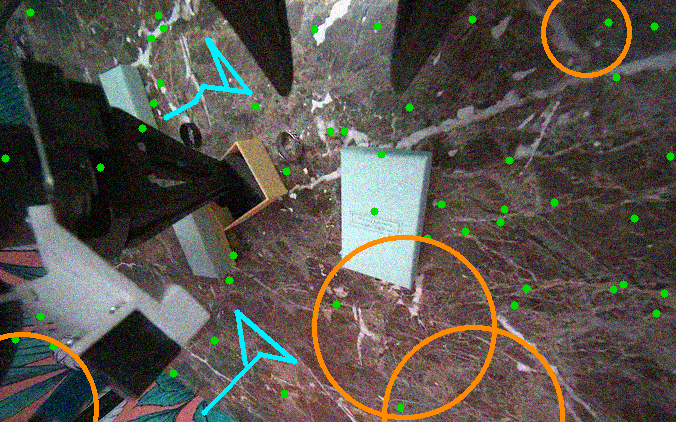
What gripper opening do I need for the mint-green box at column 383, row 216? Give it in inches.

2.0 in

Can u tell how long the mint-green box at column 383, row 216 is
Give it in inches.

3.2 in

